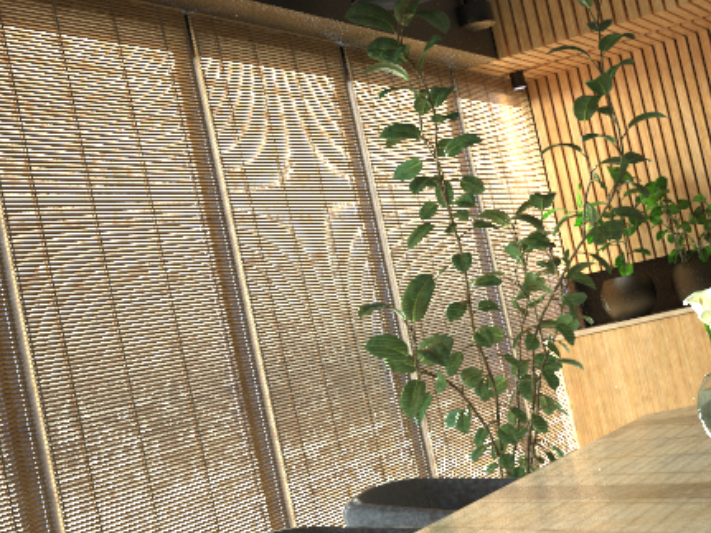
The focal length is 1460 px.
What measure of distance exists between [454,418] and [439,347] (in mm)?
822

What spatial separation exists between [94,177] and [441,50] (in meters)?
3.38

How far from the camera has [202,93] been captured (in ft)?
21.3

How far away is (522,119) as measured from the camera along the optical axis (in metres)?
10.1

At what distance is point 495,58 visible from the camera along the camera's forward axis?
9.17m

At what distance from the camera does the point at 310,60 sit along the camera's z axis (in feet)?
24.5

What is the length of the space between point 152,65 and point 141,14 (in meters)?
0.22

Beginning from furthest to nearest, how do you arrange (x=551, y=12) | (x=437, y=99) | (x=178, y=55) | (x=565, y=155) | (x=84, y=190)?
(x=565, y=155) → (x=551, y=12) → (x=437, y=99) → (x=178, y=55) → (x=84, y=190)

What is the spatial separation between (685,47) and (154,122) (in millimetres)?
4883

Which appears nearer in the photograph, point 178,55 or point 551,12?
point 178,55

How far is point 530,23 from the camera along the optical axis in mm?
9074

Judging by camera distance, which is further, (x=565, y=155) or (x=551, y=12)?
(x=565, y=155)

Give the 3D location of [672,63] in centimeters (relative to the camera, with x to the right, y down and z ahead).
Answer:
(216, -139, 982)

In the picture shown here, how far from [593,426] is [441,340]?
106 inches

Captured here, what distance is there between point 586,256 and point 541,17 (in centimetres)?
193

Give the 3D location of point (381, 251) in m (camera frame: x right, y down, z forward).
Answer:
(0.14, -0.08, 7.68)

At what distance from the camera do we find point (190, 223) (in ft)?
20.2

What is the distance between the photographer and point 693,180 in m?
9.79

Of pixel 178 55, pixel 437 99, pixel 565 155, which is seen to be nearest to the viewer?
pixel 178 55

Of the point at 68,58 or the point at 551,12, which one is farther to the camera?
the point at 551,12

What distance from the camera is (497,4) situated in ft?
30.2

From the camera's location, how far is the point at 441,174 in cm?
765

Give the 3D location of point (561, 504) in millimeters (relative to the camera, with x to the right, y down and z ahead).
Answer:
(551, 632, 3897)
